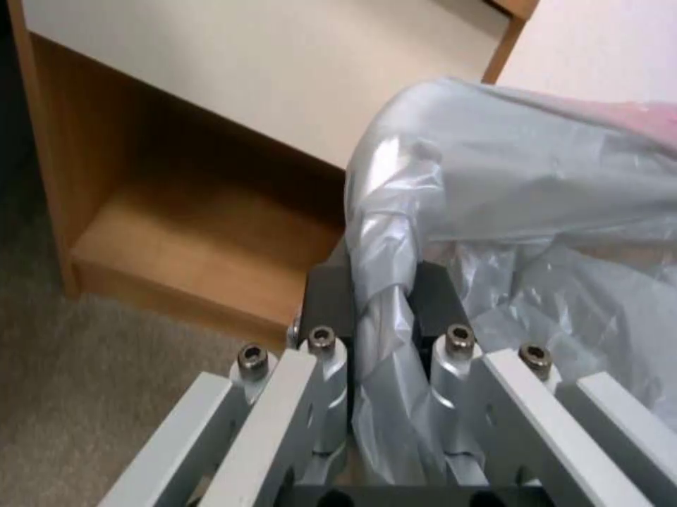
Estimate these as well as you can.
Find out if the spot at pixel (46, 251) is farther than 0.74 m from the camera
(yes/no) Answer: No.
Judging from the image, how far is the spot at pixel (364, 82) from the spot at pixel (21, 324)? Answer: About 0.466 m.
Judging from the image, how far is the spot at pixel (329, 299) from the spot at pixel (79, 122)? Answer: About 0.400 m.
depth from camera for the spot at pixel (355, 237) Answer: About 0.114 m.
